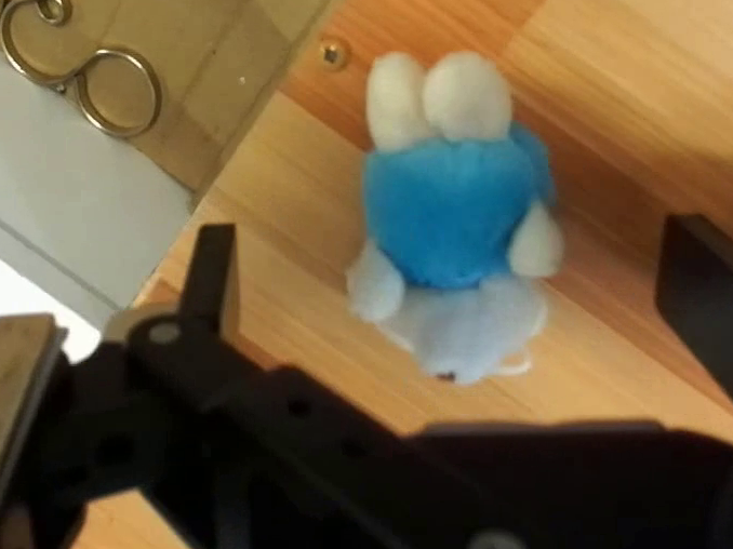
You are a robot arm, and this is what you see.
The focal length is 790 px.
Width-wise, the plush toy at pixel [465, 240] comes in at four centimetres.
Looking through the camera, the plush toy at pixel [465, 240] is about seventeen centimetres away.
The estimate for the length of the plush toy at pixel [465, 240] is seven centimetres.
